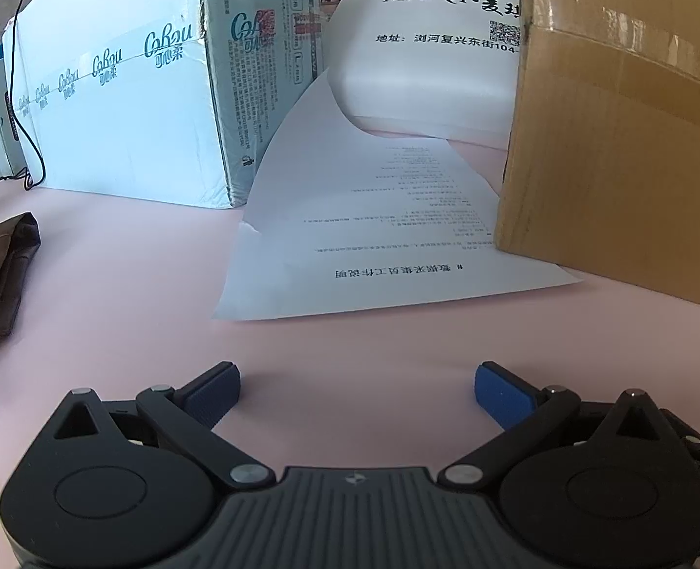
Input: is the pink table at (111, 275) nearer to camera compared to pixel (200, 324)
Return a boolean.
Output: False
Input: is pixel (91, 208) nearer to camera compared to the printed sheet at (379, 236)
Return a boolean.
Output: False
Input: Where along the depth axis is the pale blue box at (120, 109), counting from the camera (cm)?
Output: Its depth is about 24.3 cm.
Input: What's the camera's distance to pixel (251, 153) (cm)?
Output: About 26.3 cm from the camera.
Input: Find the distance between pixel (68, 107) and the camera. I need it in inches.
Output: Pixel (68, 107) sits about 10.5 in away.
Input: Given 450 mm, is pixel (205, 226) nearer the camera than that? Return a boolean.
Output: True
